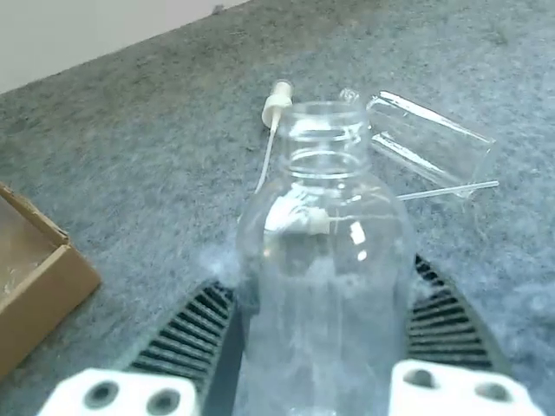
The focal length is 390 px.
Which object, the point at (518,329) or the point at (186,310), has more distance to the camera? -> The point at (518,329)
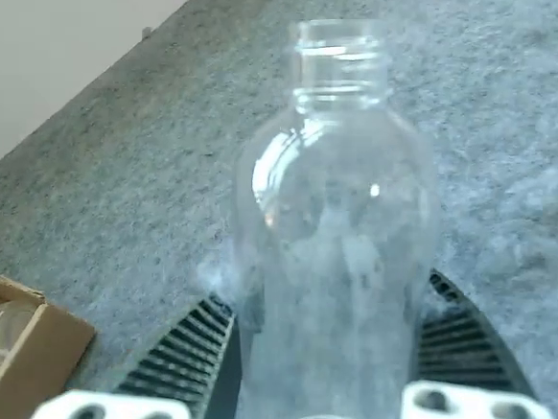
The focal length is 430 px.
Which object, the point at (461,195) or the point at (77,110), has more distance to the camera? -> The point at (77,110)
